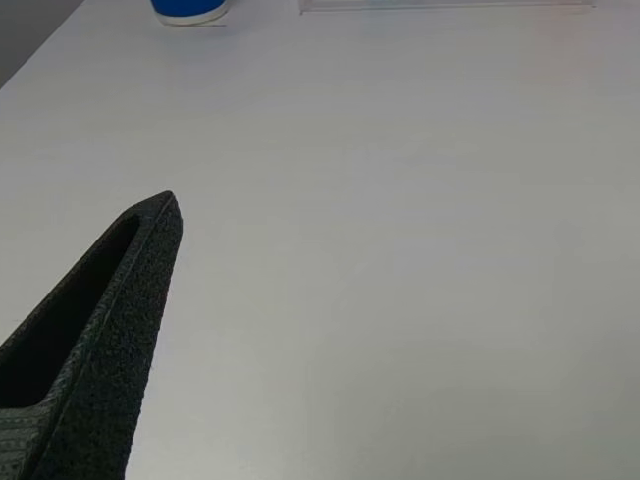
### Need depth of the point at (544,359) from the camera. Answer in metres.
approximately 0.248 m

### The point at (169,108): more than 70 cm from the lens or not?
no

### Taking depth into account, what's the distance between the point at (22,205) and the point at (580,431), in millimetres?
approximately 302 mm

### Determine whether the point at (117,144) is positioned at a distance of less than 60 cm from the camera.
yes

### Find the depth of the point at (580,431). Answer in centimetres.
approximately 22.3 cm

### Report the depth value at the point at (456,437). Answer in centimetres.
approximately 22.8 cm

